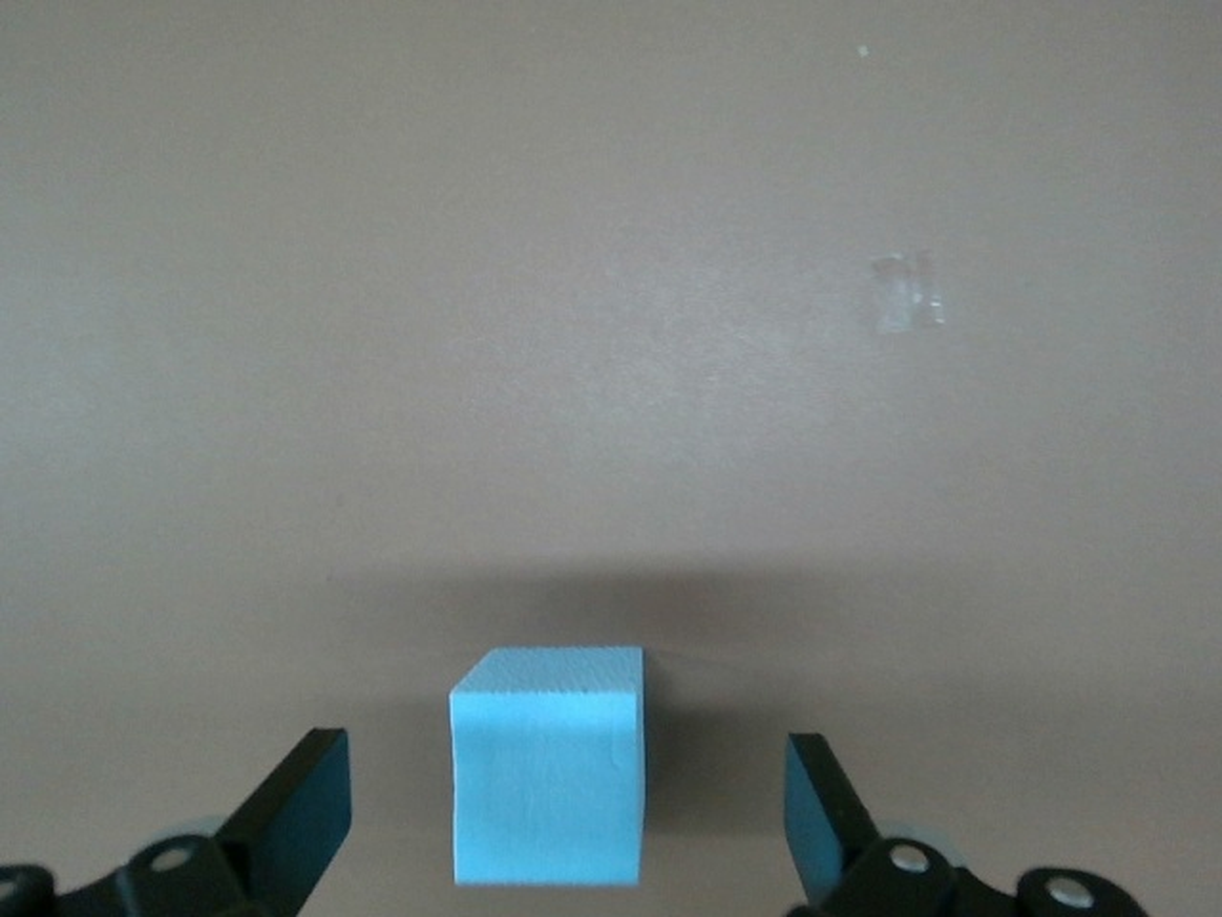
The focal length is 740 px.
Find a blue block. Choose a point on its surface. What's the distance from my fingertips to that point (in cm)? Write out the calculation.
Where the fingertips would meet: pixel (570, 746), depth ≈ 16.4 cm
Blue block: pixel (545, 717), depth ≈ 20.3 cm
Forward = object depth − fingertip depth = 20.3 − 16.4 = 3.9 cm
Right of the fingertips ≈ -0.9 cm
Down from the fingertips ≈ 0.7 cm
Total distance = √(forward² + right² + down²) = √(3.9² + (-0.9)² + 0.7²) = 4.1 cm
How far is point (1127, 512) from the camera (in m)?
0.263
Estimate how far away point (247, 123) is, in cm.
28.1
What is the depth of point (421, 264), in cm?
27.8
